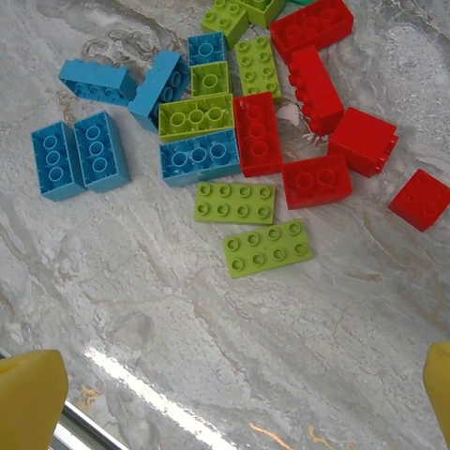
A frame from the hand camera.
Query: Horizontally in the frame, is the lime green plastic brick at (278,246) to the right or left of the hand?
Result: Right
Query: In the frame, are the jaws right or left of the small lime brick at (212,80)?
Result: Right
Query: When the lime green plastic brick at (278,246) is moved to the small lime brick at (212,80), is the motion up or down in the image?
Result: Up
